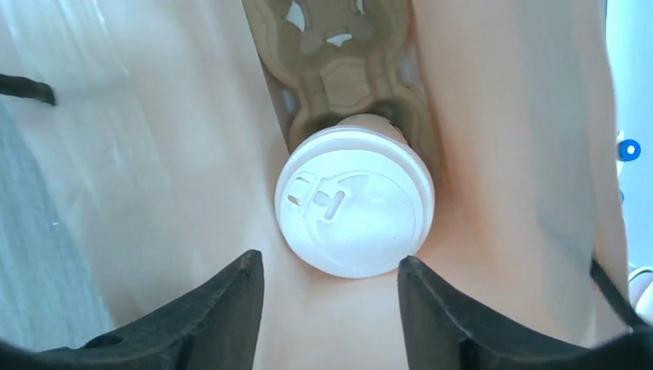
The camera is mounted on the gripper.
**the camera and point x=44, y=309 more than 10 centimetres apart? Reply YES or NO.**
YES

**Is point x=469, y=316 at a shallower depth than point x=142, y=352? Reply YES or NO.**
NO

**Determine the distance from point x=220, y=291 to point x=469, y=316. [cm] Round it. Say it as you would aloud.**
Six centimetres

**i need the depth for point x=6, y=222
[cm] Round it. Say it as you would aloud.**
Twenty-seven centimetres

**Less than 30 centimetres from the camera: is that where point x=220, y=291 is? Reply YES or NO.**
YES

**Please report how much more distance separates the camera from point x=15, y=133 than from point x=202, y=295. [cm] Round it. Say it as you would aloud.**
Seventeen centimetres

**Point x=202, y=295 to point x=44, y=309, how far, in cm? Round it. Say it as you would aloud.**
Twenty-five centimetres

